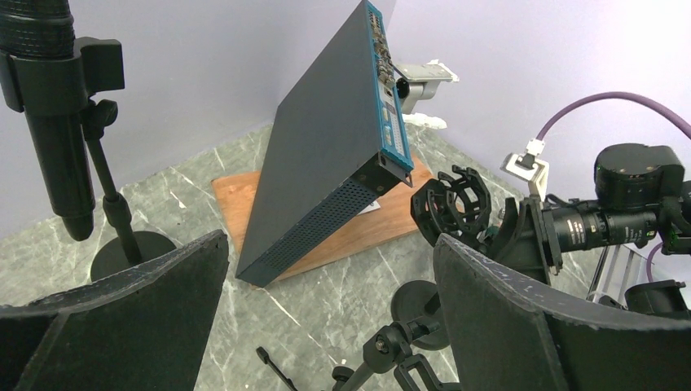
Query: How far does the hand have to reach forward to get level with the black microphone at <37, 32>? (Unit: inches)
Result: Approximately 6 inches.
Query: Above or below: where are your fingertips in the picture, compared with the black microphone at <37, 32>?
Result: The fingertips appear below the black microphone at <37, 32> in the picture.
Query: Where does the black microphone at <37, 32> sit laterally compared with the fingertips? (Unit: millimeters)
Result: That's 193 millimeters to the left.
